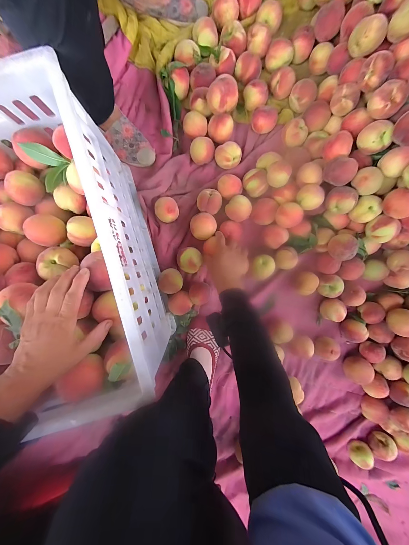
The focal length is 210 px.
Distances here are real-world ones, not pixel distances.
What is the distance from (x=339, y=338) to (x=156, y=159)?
0.734 m

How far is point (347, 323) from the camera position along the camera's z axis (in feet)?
1.901

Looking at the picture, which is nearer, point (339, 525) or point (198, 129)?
point (339, 525)

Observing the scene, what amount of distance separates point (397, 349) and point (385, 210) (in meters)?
0.366

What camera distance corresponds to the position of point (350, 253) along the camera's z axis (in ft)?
1.614

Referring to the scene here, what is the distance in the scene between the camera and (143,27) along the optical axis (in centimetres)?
55.3

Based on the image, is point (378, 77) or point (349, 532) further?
point (378, 77)

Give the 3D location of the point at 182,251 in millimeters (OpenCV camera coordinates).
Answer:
(-58, -56, 540)

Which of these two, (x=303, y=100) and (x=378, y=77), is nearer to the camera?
(x=378, y=77)

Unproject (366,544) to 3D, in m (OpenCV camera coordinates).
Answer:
(0.114, 0.192, 0.146)

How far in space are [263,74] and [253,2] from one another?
15.3 centimetres

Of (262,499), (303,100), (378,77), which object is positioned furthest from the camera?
(303,100)

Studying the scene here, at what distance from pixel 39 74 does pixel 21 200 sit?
20.2 centimetres

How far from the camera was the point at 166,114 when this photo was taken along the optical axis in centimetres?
53.8

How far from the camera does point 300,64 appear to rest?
568 mm

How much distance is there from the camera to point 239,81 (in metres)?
0.553

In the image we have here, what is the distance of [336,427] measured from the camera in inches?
24.18

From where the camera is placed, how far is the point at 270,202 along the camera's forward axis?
535mm

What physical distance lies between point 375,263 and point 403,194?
18.3 centimetres

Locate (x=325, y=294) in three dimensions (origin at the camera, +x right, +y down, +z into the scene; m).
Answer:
(0.326, 0.058, 0.555)

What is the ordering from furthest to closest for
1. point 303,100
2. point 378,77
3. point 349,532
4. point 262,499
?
point 303,100, point 378,77, point 262,499, point 349,532

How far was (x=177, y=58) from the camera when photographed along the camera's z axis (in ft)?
1.715

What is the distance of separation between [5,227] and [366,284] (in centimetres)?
87.0
